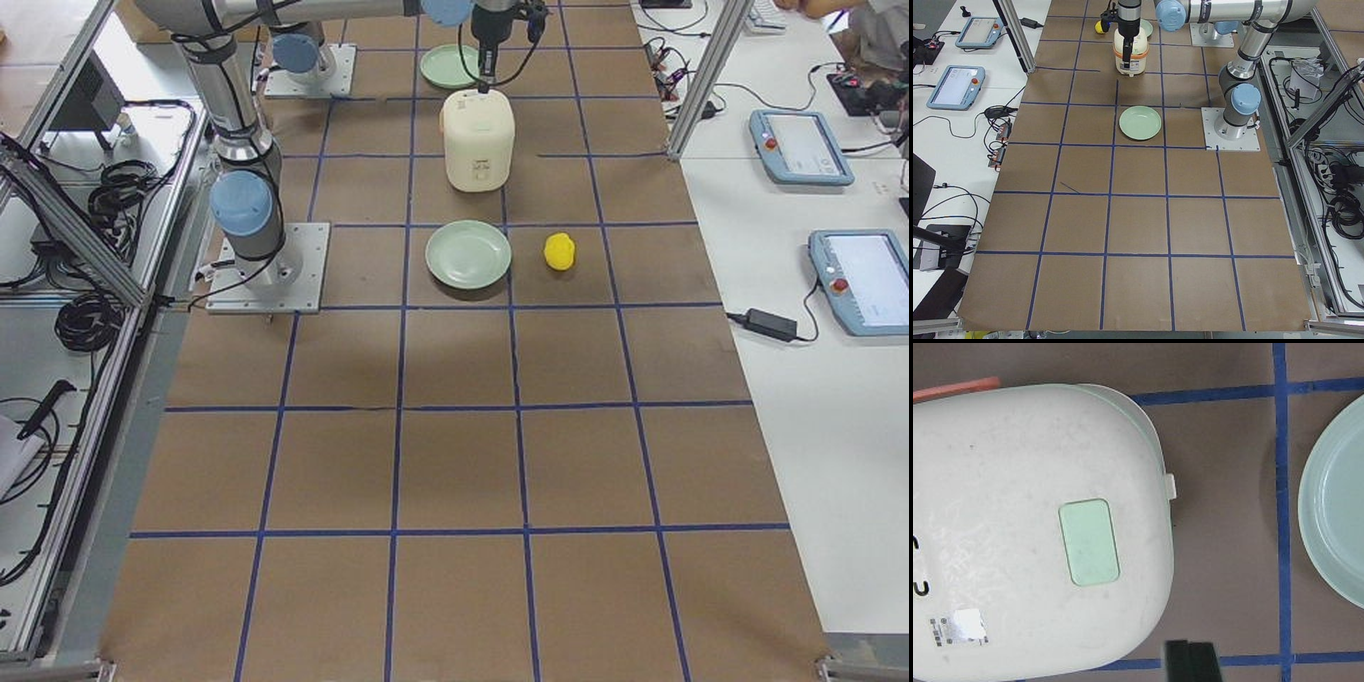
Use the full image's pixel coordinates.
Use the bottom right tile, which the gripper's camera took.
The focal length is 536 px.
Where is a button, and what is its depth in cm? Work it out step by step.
Location: (1089, 540)
Edge pixels: (1082, 501), (1097, 584)
Apparent size = √((1097 − 1082)² + (584 − 501)²) = 84 px
True size ≈ 4.5 cm
Depth = focal length × true size / apparent size = 536 × 4.5 / 84 = 28.7 cm
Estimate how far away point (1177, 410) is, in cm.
44.7
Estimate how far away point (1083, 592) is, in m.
0.28
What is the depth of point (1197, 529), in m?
0.47
